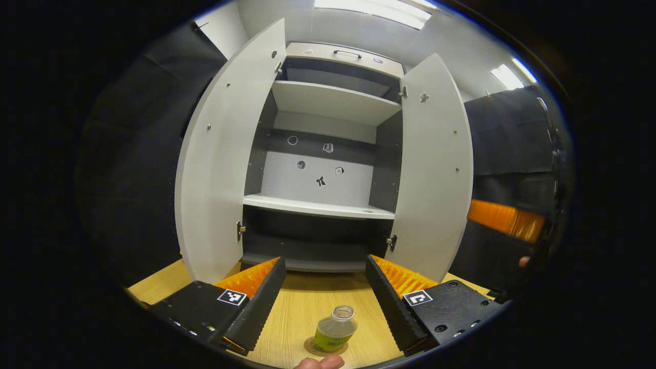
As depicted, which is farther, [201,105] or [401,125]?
[401,125]

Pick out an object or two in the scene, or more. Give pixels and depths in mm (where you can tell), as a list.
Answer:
- wooden table (302, 313)
- coaster (309, 344)
- grey cabinet (318, 169): 684 mm

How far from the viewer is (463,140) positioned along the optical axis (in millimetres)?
233

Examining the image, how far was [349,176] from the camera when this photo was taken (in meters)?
0.709

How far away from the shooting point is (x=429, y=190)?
0.336m

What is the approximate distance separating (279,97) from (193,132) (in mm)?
492

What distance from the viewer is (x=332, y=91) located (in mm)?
476

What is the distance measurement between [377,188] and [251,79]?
0.610 metres

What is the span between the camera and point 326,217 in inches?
26.35

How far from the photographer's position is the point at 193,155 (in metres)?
0.160

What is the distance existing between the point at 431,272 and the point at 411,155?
0.359m

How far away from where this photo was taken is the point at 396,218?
45.0cm

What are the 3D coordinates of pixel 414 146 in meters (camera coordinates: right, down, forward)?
(0.249, -0.131, 0.408)

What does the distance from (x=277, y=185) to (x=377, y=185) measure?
41.7 cm

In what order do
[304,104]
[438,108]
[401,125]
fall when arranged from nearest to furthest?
[438,108] < [401,125] < [304,104]

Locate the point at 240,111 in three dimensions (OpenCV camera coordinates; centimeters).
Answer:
(-18.2, -17.6, 27.3)

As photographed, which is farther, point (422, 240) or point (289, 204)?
point (289, 204)

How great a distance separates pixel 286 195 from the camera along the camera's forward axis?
675mm
